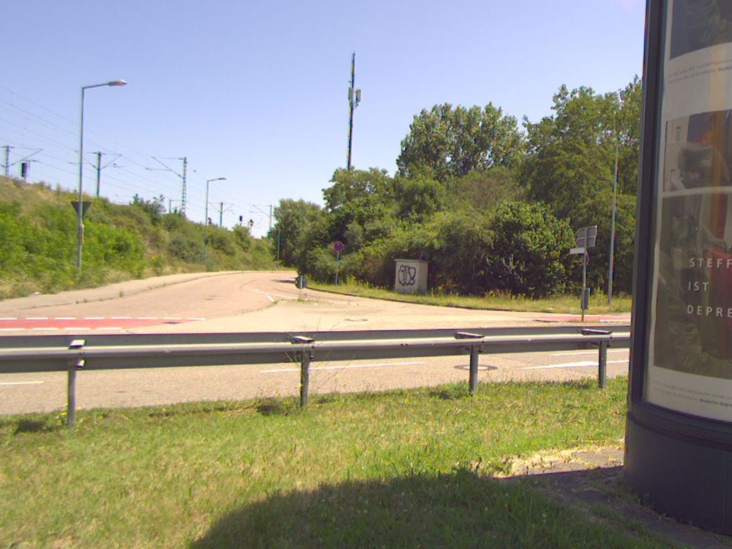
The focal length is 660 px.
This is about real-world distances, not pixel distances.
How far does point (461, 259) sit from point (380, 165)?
22348 millimetres

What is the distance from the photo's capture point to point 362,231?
49.3m

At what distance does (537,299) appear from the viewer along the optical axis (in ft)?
111

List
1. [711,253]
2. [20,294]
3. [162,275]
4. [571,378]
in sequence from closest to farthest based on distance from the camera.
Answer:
[711,253], [571,378], [20,294], [162,275]

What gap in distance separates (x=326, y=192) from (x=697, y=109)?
5830 cm

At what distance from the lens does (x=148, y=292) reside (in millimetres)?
30007

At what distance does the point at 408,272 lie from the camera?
4008cm

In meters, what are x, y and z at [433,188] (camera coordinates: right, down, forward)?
(5.23, -6.22, 49.40)

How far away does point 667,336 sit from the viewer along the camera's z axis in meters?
3.52

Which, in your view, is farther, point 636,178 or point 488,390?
point 488,390

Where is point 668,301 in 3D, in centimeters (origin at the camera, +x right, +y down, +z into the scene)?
(172, 15, 354)

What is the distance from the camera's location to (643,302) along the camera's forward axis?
12.4 feet

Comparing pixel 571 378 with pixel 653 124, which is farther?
pixel 571 378

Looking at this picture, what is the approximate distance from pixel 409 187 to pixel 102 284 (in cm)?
2457

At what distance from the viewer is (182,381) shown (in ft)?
31.6

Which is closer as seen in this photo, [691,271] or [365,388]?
[691,271]

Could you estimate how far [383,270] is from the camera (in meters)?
44.3

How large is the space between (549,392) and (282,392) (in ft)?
11.2

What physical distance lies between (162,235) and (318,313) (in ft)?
146

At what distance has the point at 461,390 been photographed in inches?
297

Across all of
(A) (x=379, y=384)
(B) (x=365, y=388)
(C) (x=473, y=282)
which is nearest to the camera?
(B) (x=365, y=388)

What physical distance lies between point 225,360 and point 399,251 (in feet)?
120

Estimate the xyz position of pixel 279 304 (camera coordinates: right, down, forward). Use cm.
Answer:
(-327, 115, 2641)
